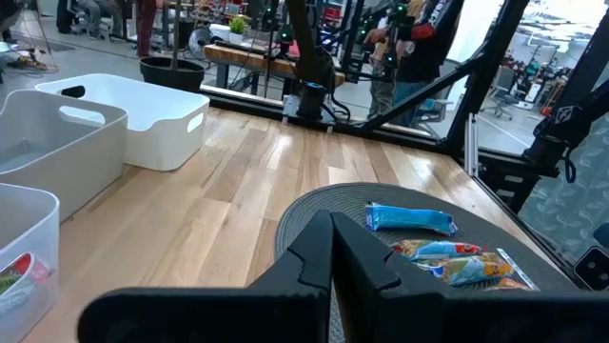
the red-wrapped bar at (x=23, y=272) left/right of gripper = left
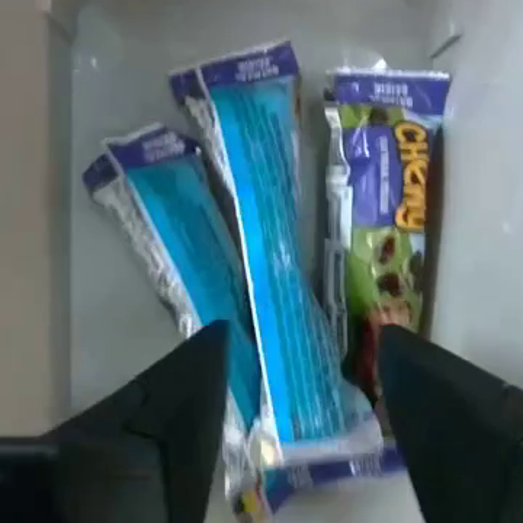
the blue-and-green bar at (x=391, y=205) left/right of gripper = right
